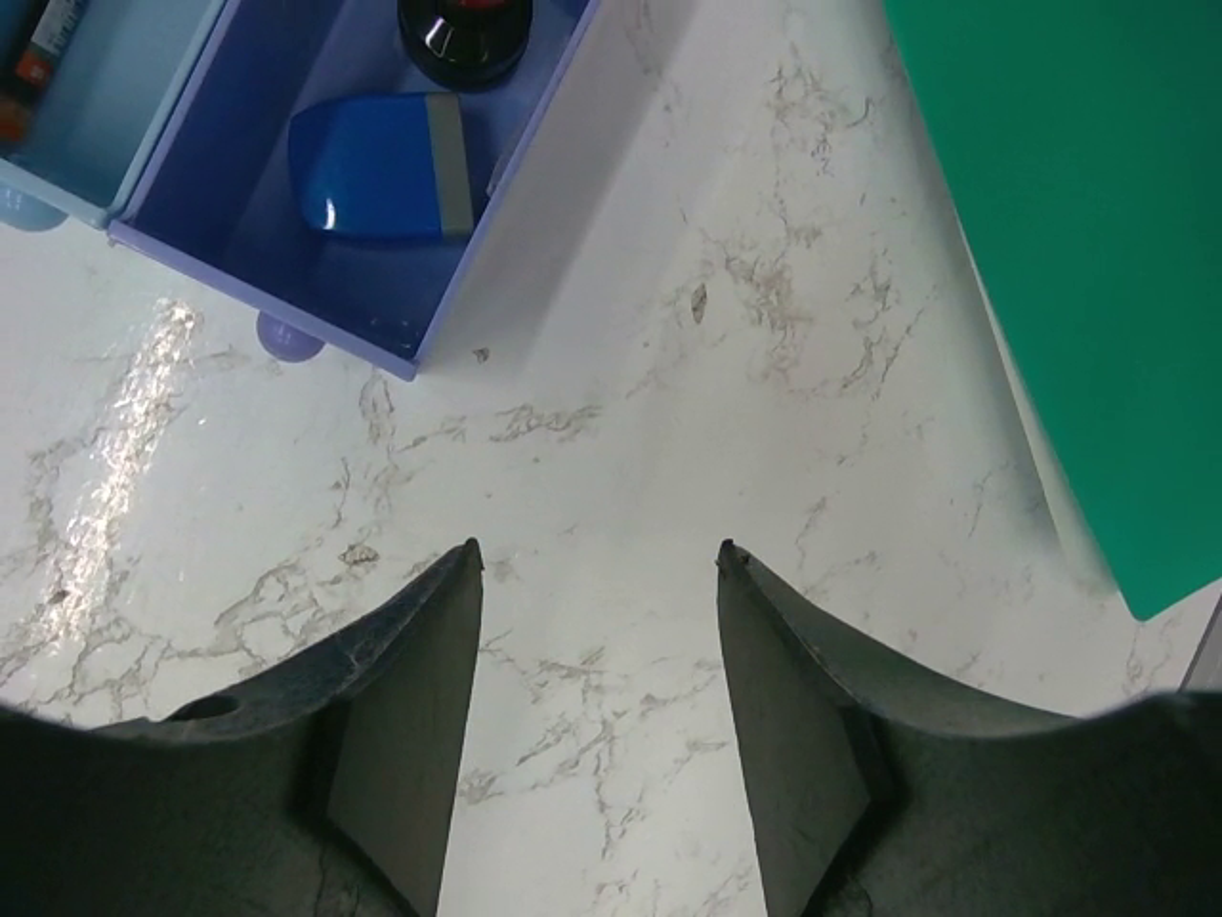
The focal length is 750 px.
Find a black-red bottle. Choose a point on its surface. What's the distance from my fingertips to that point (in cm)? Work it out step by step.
Where the fingertips would meet: pixel (597, 564), depth ≈ 14.9 cm
Black-red bottle: pixel (464, 42), depth ≈ 22.2 cm
Forward = object depth − fingertip depth = 22.2 − 14.9 = 7.3 cm
Right of the fingertips ≈ -4.1 cm
Down from the fingertips ≈ -14.6 cm
Distance = √(forward² + right² + down²) = √(7.3² + (-4.1)² + (-14.6)²) = 16.8 cm
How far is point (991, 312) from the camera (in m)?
0.258
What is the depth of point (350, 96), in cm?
22.1
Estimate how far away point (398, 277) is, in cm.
25.0
